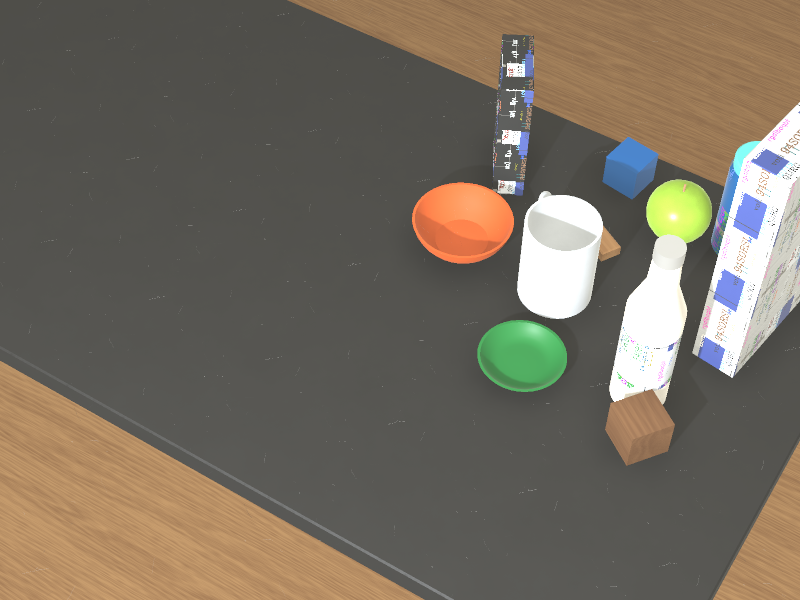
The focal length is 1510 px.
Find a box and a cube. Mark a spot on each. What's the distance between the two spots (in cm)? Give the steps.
Box: pixel (513, 113), depth ≈ 166.9 cm
Cube: pixel (630, 167), depth ≈ 174.2 cm
Offset in the image plane ≈ 15.0 cm
Depth offset = 174.2 - 166.9 = 7.3 cm
Straight-line distance = sqrt(offset in the image plane^2 + depth offset^2) = sqrt(15.0^2 + 7.3^2) = 16.7 cm
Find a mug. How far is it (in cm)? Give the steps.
Pixel: (556, 271)
Edges: (547, 317), (568, 196)
Span in the image = sqrt((568 - 547)^2 + (317 - 196)^2) = 123 px
True span ≈ 13.4 cm
Distance = focal length * true span / span in the image = 1510 * 13.4 / 123 = 164.5 cm
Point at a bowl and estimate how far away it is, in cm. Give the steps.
Pixel: (462, 222)
Edges: (413, 223), (513, 223)
Span in the image = 513 - 413 = 100 px
True span ≈ 11.3 cm
Distance = focal length * true span / span in the image = 1510 * 11.3 / 100 = 170.6 cm
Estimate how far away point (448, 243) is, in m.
1.717
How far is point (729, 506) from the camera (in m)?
1.507
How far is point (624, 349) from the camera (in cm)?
151.7
